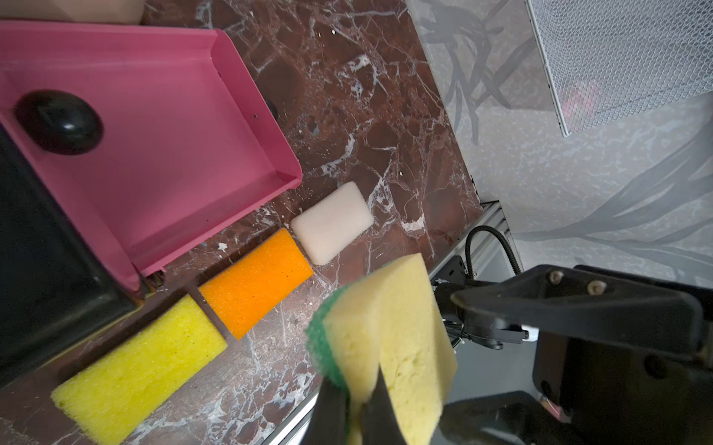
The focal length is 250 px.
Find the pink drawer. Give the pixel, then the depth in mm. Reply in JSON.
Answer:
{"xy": [154, 161], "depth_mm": 225}

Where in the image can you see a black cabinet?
[38, 250]

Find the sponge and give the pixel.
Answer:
[401,327]

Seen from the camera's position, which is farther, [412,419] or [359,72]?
[359,72]

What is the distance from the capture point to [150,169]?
0.726 feet

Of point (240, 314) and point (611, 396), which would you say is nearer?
point (611, 396)

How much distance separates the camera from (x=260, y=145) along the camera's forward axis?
314 millimetres

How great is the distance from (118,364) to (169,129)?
211 millimetres

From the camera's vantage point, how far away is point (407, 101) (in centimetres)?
49.4

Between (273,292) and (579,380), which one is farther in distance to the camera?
(273,292)

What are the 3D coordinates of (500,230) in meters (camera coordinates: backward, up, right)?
(-0.631, -0.021, 0.368)

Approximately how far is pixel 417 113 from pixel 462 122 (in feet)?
0.585

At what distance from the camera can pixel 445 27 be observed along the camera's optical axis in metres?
0.555

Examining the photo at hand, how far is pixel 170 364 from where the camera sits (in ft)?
0.821

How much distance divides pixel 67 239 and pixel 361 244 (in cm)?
33.0

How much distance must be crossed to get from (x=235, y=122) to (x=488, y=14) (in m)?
0.525

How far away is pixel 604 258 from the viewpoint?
0.528 m

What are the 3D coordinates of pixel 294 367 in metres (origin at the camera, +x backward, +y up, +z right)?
(-0.333, -0.182, -0.080)

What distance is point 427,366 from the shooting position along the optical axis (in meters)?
0.119

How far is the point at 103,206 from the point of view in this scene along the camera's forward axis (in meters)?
0.192
